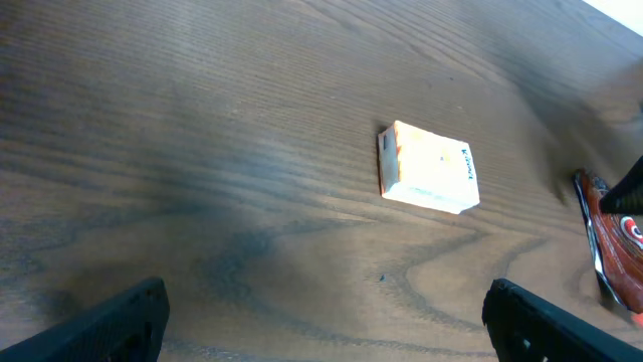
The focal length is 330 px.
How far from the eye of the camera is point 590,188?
0.353m

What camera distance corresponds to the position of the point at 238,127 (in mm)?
202

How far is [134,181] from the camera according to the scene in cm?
16.4

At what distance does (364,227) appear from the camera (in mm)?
216

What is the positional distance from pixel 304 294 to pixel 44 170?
0.140 metres

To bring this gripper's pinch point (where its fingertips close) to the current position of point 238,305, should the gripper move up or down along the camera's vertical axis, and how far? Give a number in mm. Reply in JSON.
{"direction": "down", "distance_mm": 29}

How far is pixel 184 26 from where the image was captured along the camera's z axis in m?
0.213

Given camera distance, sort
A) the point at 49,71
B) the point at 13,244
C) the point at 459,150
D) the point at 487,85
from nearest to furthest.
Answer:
1. the point at 13,244
2. the point at 49,71
3. the point at 459,150
4. the point at 487,85

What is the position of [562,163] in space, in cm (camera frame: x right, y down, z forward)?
(27.1, -2.1, 36.7)

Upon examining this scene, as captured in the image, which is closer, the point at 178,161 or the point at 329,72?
the point at 178,161

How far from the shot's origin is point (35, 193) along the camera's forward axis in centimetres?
14.4

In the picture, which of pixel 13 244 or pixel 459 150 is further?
pixel 459 150

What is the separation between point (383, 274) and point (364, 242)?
0.023 meters

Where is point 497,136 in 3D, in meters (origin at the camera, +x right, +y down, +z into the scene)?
(0.177, -0.046, 0.330)

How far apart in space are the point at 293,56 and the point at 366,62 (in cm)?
7.0

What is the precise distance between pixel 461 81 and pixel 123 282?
0.340 metres

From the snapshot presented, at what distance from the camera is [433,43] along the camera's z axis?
0.344 m

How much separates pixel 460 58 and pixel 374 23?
114 millimetres

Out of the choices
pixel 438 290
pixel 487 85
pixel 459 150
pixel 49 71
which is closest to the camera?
pixel 49 71

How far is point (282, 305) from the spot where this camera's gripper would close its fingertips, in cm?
8.7

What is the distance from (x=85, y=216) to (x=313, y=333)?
126 mm

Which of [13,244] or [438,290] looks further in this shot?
[438,290]

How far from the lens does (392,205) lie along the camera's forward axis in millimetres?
234

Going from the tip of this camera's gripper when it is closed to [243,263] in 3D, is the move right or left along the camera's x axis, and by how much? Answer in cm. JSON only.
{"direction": "left", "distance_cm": 4.2}

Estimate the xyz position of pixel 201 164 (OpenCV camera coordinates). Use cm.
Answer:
(-6.9, -1.0, 18.3)

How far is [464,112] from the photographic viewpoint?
12.59 inches

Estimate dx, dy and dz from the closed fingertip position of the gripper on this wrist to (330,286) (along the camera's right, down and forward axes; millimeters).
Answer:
(5, 27, 95)
